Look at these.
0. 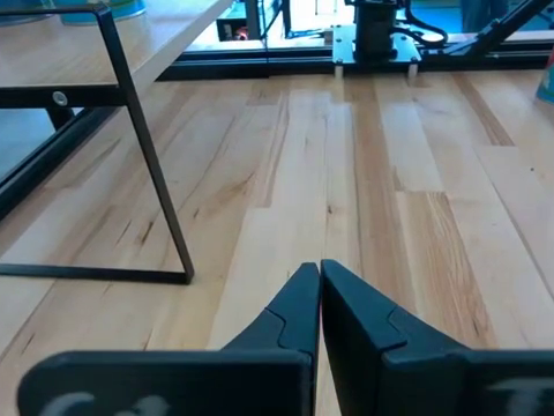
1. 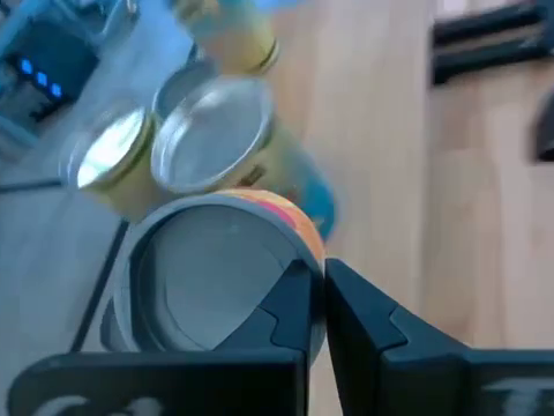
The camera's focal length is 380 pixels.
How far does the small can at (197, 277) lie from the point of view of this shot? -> about 120 mm
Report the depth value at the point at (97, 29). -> about 3223 mm
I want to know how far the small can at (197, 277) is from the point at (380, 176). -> about 158 mm
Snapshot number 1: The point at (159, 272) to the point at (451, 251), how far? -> about 297 mm
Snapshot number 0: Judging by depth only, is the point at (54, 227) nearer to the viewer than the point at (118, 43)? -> no
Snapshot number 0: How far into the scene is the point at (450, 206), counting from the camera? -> about 315 mm
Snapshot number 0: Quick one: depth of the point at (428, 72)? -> about 544 mm
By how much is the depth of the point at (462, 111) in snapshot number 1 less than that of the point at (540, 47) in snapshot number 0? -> 138 mm
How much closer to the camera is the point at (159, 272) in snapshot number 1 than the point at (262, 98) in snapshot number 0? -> 390 mm
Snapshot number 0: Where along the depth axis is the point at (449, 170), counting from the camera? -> about 355 mm
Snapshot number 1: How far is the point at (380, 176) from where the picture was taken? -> about 242 mm
